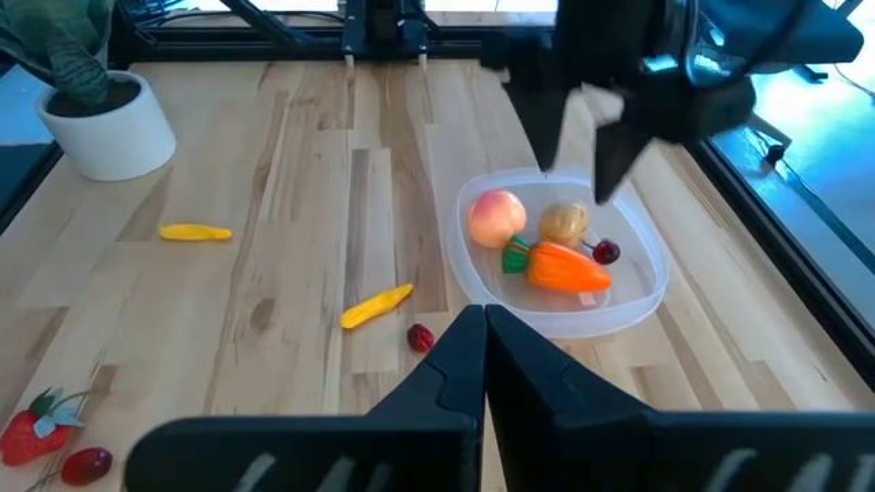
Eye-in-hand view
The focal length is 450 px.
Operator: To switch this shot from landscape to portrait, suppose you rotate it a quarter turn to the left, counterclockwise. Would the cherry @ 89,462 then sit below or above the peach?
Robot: below
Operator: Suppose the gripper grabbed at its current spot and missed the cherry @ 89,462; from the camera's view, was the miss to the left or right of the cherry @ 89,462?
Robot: right
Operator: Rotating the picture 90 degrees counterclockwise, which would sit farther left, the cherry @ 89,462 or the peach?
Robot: the peach
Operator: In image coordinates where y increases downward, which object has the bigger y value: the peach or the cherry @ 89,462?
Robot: the cherry
